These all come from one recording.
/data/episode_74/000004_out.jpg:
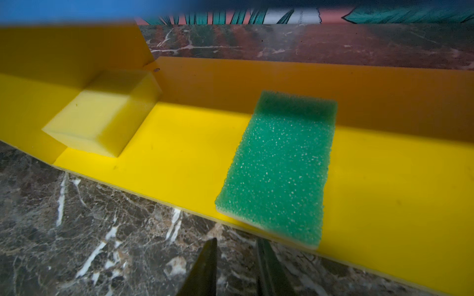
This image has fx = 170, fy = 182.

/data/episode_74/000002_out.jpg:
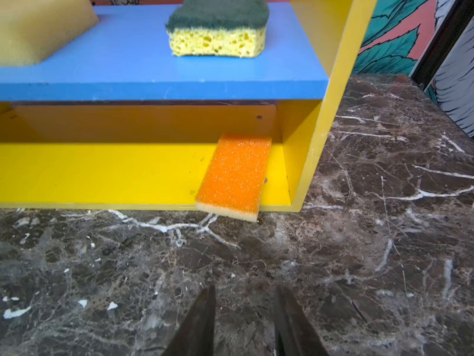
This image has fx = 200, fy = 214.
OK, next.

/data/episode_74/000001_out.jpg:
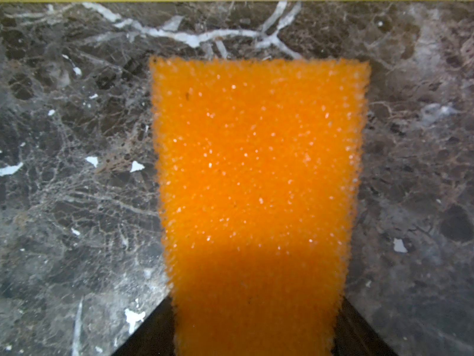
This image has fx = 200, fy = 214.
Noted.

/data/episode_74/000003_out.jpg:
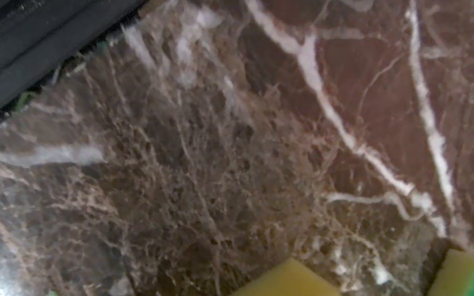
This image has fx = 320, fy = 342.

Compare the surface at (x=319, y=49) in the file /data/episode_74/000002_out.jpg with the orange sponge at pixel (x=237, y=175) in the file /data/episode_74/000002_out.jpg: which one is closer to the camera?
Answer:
The surface at (x=319, y=49) in the file /data/episode_74/000002_out.jpg.
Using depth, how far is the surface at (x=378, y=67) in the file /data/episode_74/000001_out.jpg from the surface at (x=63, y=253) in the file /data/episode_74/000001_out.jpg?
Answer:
8.1 inches.
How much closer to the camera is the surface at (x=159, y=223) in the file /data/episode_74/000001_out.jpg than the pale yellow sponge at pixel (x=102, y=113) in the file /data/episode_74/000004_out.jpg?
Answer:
1.8 inches.
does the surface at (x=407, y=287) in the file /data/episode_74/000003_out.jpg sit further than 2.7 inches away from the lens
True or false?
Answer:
True.
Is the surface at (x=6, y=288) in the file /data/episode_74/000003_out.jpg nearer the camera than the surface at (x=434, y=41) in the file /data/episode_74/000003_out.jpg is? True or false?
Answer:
True.
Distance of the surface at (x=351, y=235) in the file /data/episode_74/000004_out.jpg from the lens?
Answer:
4.3 inches.
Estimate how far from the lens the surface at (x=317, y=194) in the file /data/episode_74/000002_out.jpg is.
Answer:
9.8 inches.
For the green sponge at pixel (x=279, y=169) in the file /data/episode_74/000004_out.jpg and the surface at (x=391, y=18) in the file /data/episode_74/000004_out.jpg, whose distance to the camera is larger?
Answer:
The surface at (x=391, y=18) in the file /data/episode_74/000004_out.jpg.
